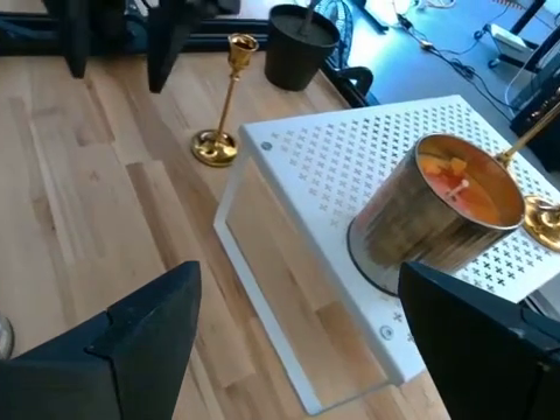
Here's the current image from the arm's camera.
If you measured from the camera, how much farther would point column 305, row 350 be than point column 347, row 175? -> The extra depth of point column 305, row 350 over point column 347, row 175 is 57 millimetres.
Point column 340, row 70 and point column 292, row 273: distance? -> Point column 292, row 273 lies at a distance from point column 340, row 70 of about 431 millimetres.
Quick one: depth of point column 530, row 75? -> Point column 530, row 75 lies at roughly 3145 millimetres from the camera.
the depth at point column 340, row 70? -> In camera coordinates, point column 340, row 70 has a depth of 697 millimetres.
